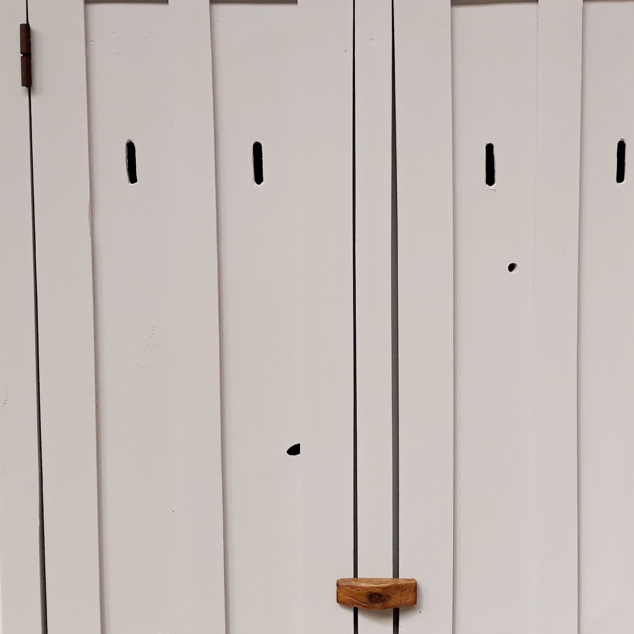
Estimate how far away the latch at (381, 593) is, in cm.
131.2
